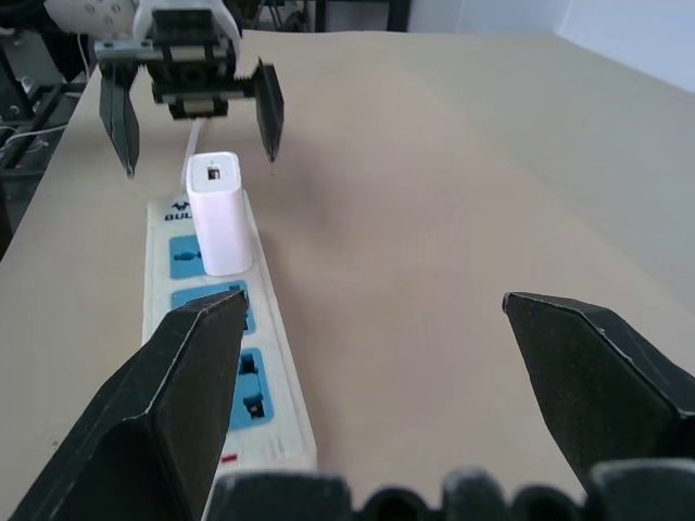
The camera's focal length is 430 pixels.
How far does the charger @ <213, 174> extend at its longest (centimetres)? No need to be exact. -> approximately 6 cm
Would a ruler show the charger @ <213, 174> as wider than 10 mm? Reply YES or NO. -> YES
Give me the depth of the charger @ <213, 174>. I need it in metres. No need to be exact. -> approximately 0.20 m
